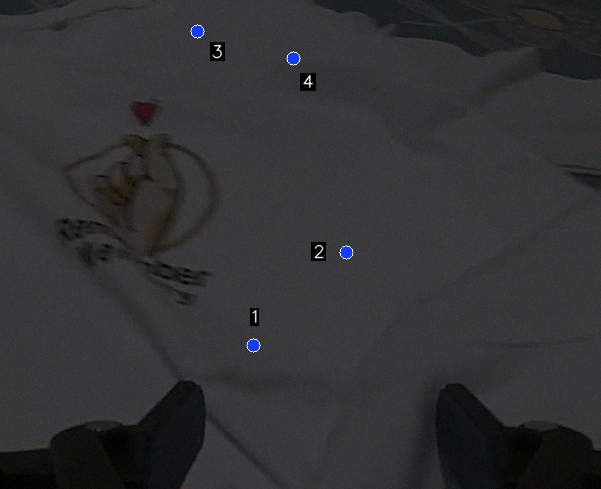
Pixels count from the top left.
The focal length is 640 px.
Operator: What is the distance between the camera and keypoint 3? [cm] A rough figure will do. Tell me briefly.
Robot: Looks like 40 cm.
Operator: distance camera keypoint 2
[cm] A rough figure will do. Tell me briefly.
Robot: Its depth is about 29 cm.
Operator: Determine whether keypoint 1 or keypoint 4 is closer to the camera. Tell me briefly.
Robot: Should be keypoint 1.
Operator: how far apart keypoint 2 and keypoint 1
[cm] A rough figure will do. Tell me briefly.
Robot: Approximately 7 cm.
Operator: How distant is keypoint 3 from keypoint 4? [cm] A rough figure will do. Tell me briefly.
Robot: Best guess: 7 cm.
